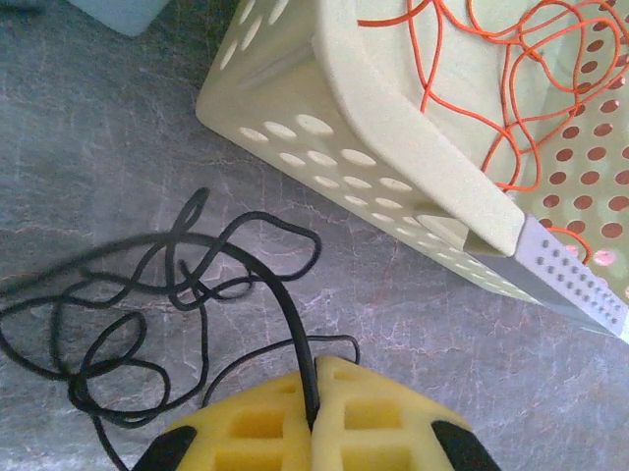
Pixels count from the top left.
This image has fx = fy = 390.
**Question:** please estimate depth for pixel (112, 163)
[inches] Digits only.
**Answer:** 4.4

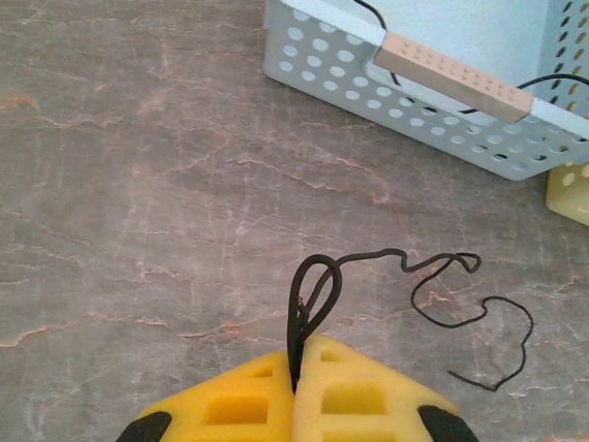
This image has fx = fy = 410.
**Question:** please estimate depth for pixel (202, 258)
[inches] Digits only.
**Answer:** 9.0

